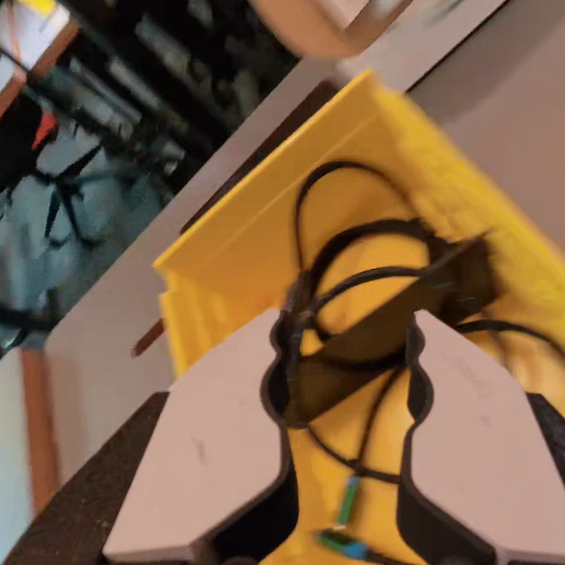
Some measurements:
Roughly how far is the spot at (465, 281) from the spot at (54, 243) in the actual scene? No need to be exact.
around 283 cm
Estimate how far from the lens the spot at (465, 281) is. No need to be exact.
around 23 cm
Distance from the spot at (9, 471) to the spot at (95, 347)? No need to be exact.
around 17 cm
Which sits closer to the camera, the spot at (54, 243) or the spot at (95, 347), in this frame?
the spot at (95, 347)
How far off is the spot at (240, 387) from whoever took this picture? No need to be exact.
around 9 cm
farther from camera: the spot at (453, 5) or the spot at (9, 253)?
the spot at (9, 253)
Estimate the camera's range to the spot at (9, 471). No need to be exact.
around 51 cm
